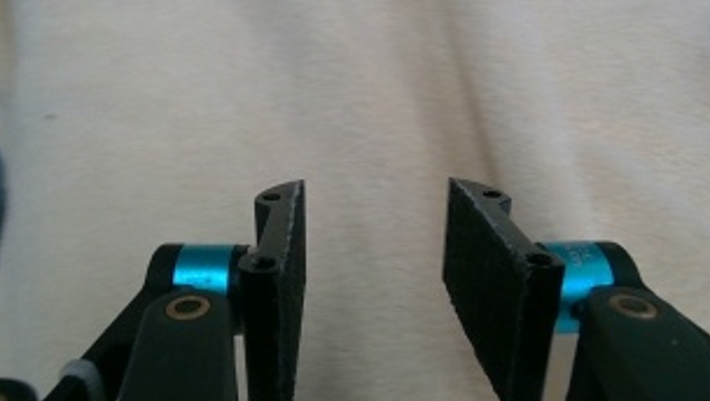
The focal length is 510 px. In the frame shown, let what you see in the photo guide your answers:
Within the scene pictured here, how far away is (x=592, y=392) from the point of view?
0.233 feet

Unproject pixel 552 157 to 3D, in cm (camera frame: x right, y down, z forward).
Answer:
(6.3, -1.4, 16.7)

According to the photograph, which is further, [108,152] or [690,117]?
[690,117]

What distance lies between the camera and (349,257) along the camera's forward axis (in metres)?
0.14

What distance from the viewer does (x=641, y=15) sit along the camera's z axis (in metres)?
0.20

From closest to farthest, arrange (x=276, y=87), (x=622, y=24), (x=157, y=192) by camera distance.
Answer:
(x=157, y=192), (x=276, y=87), (x=622, y=24)

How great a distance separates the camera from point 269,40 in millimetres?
180

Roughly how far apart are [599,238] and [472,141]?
4.8 cm

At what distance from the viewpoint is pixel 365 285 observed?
0.14 m

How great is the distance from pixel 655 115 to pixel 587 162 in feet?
0.12

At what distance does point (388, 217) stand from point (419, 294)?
24mm

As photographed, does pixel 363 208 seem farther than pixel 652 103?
No

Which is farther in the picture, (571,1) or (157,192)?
(571,1)

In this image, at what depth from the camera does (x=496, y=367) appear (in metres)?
0.08

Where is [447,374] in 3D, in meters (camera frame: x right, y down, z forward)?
(0.023, 0.044, 0.131)

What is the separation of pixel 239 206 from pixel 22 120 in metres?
0.08

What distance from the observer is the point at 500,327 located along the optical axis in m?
0.08

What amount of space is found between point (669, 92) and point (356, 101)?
112 millimetres

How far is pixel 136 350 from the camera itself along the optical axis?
0.196 feet

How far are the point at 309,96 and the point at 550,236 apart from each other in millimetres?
87

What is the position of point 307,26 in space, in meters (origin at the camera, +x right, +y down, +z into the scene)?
(-0.018, -0.064, 0.185)

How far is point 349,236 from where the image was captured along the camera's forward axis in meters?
0.15

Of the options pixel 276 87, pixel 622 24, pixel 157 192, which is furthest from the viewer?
pixel 622 24
